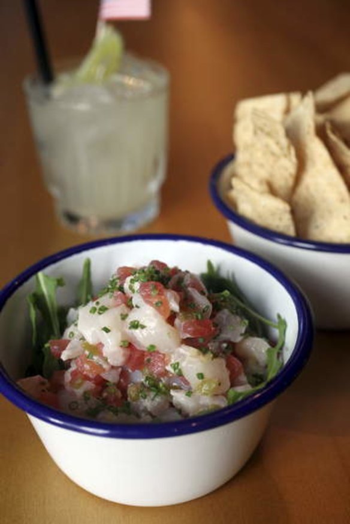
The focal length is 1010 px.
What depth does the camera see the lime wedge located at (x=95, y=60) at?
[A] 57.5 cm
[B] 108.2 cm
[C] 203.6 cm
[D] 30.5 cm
[A] 57.5 cm
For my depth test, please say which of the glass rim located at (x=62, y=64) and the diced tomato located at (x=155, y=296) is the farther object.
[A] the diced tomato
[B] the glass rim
[B] the glass rim
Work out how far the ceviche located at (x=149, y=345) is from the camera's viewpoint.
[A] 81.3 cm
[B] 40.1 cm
[B] 40.1 cm
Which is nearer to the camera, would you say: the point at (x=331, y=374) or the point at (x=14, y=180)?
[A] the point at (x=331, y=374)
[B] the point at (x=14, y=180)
[A] the point at (x=331, y=374)
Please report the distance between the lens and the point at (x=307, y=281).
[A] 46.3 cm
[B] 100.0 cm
[A] 46.3 cm
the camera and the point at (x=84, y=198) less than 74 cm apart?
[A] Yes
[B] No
[A] Yes
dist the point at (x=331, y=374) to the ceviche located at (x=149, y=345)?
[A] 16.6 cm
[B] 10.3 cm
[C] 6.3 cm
[B] 10.3 cm
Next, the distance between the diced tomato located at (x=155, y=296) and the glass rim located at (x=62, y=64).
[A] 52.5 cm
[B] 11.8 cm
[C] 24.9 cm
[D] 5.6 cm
[C] 24.9 cm
